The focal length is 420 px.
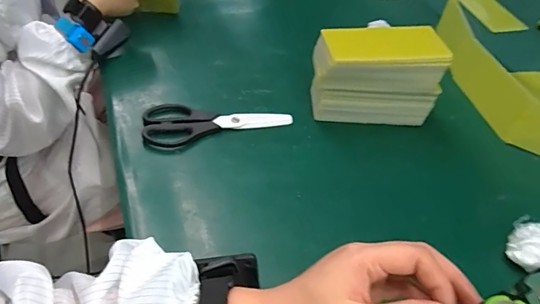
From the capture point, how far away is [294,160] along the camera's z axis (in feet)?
1.71

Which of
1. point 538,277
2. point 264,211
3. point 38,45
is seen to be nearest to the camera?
point 538,277

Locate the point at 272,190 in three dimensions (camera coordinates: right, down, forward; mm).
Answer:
(1, 44, 483)

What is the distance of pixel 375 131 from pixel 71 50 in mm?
432

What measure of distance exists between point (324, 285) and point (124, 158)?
305 millimetres

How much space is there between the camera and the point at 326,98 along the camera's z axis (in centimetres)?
54.7

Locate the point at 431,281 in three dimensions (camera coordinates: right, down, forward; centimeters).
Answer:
(10.0, 8.2, 28.0)

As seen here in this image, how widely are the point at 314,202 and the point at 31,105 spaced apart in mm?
392

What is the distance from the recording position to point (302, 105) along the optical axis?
0.60 meters

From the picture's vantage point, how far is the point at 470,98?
61.8 cm

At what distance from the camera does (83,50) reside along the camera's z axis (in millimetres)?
584

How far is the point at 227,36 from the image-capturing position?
70.3 centimetres

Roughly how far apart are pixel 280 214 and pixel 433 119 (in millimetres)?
263

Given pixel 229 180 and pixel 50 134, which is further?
pixel 50 134

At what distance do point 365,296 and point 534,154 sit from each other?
39.7cm

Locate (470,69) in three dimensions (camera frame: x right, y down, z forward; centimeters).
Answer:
(28.1, -11.8, 62.4)

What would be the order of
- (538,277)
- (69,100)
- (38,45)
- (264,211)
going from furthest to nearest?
(69,100) → (38,45) → (264,211) → (538,277)

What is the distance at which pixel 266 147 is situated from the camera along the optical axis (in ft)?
1.74

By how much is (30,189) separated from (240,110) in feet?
1.24

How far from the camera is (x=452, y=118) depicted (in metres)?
0.59

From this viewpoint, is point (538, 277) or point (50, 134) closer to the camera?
point (538, 277)

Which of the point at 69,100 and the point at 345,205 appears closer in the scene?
the point at 345,205

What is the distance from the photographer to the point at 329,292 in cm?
28.5
